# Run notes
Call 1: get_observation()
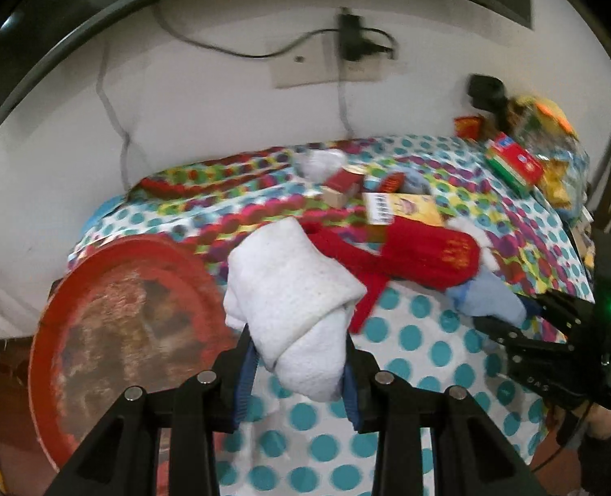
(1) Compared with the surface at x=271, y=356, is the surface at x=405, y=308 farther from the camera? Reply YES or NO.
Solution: YES
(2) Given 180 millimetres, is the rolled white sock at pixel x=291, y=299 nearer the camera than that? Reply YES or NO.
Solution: YES
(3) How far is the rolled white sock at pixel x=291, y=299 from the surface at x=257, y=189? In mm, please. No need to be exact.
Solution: 266 millimetres
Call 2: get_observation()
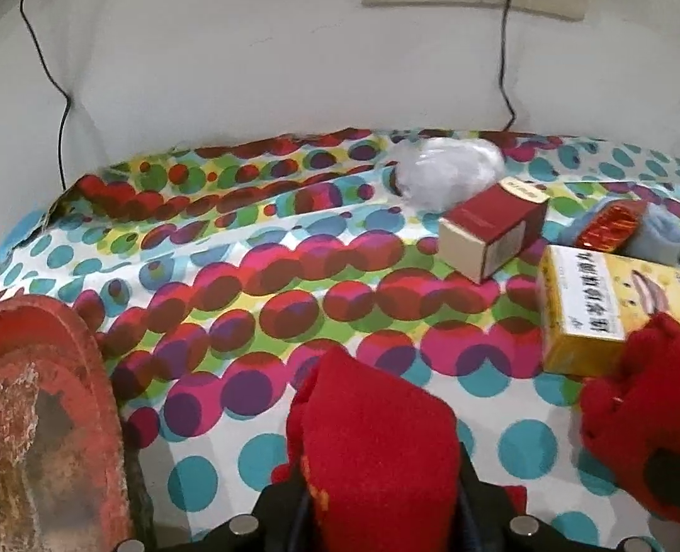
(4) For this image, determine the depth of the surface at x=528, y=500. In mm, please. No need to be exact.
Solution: 108 millimetres
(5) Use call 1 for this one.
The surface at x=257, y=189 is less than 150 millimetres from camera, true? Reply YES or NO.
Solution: NO
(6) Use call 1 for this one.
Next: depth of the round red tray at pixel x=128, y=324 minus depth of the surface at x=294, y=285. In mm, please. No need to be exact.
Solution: 122 millimetres
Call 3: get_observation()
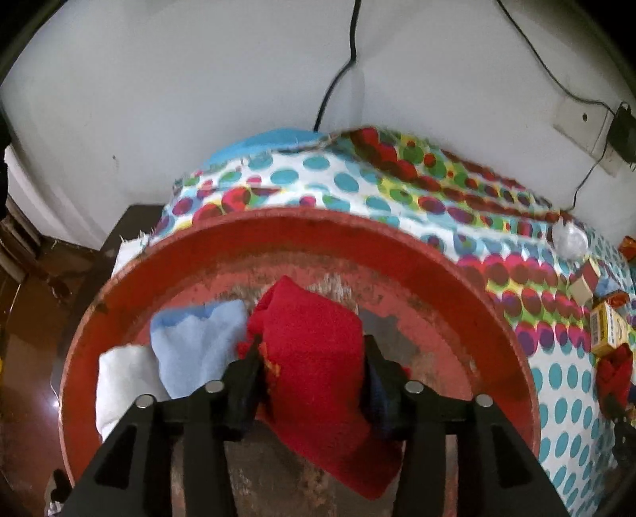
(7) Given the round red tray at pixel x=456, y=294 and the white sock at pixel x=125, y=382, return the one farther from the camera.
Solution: the round red tray
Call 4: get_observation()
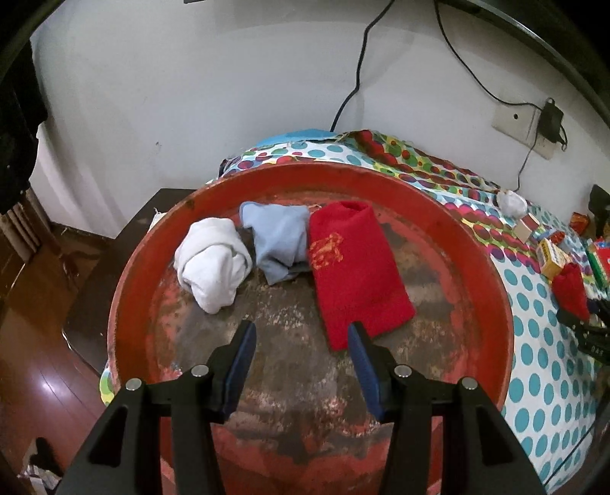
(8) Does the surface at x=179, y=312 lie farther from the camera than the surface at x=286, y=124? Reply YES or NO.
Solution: NO
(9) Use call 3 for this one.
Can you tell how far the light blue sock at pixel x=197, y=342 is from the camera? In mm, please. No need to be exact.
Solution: 113 millimetres
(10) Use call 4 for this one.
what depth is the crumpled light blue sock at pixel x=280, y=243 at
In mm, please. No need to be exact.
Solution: 169 millimetres
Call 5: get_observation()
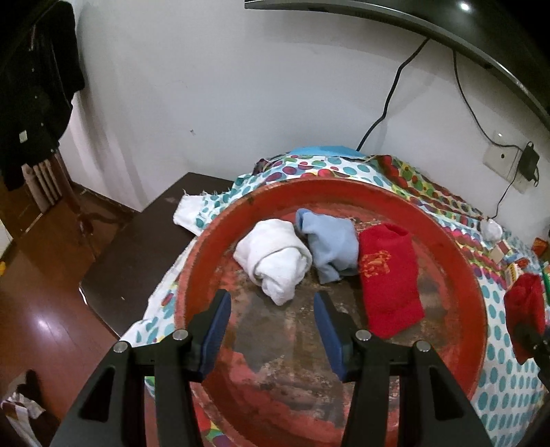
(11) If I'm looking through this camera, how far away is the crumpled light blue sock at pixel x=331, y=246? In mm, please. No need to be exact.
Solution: 184 millimetres
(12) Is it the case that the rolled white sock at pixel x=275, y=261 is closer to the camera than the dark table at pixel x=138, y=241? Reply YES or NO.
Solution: YES
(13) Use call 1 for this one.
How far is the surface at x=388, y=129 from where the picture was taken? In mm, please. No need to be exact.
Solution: 406 millimetres
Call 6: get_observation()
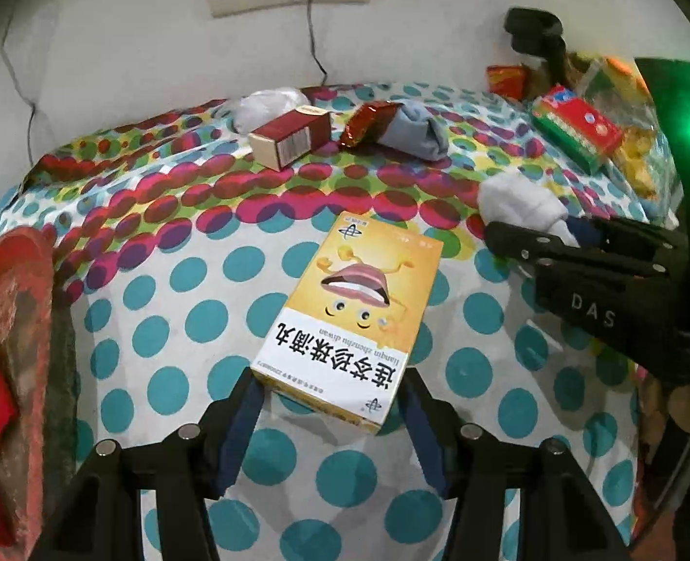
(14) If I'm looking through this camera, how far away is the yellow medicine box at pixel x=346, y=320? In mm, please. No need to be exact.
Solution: 109 millimetres
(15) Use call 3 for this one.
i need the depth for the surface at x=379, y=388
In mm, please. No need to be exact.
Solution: 79 millimetres
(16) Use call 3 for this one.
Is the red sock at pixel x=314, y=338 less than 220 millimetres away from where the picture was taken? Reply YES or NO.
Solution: YES
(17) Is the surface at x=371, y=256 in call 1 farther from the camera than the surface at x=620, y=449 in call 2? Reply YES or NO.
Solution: YES
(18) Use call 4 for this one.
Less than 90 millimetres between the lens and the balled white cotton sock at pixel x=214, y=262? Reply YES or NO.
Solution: NO
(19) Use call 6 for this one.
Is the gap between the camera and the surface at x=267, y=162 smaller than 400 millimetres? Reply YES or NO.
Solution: YES
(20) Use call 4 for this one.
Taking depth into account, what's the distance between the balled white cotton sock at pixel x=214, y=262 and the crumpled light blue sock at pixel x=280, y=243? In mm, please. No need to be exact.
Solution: 49 millimetres
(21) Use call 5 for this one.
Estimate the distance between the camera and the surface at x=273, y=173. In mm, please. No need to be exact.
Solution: 325 millimetres
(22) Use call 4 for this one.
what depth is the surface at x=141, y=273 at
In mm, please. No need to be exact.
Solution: 170 millimetres
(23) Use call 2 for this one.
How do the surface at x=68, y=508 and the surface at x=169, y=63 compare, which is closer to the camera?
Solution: the surface at x=68, y=508
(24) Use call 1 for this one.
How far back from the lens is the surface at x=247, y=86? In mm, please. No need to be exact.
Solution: 308 millimetres
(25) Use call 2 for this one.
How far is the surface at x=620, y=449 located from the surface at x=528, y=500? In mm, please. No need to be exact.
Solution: 39 millimetres
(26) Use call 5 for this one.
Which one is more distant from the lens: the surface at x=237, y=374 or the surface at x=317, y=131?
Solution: the surface at x=317, y=131
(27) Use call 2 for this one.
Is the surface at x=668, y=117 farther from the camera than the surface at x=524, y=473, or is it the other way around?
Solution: the surface at x=668, y=117
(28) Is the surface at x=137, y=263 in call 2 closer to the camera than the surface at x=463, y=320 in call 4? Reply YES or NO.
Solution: NO
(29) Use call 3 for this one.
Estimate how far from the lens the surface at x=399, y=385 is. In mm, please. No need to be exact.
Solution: 76 millimetres
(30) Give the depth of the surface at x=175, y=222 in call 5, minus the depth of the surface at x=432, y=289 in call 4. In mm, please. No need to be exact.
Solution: 270 millimetres
